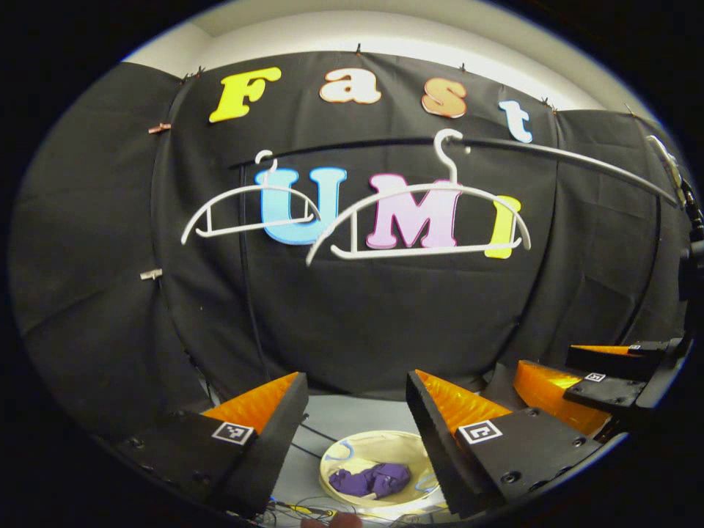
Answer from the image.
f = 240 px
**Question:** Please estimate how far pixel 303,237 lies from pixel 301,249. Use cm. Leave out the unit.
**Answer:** 5.0

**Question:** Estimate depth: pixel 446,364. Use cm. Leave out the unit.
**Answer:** 102.7

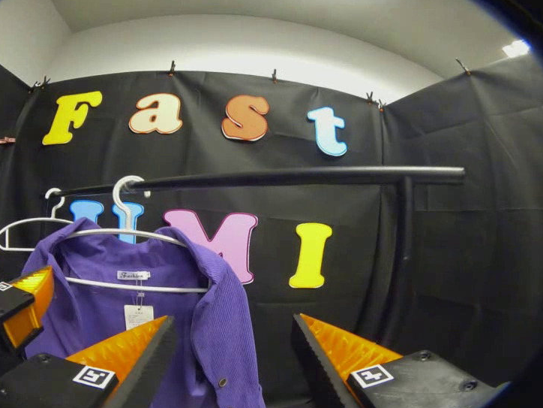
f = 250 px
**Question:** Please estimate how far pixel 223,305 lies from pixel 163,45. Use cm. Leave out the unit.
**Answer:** 153.4

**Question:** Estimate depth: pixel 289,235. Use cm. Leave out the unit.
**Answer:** 96.6

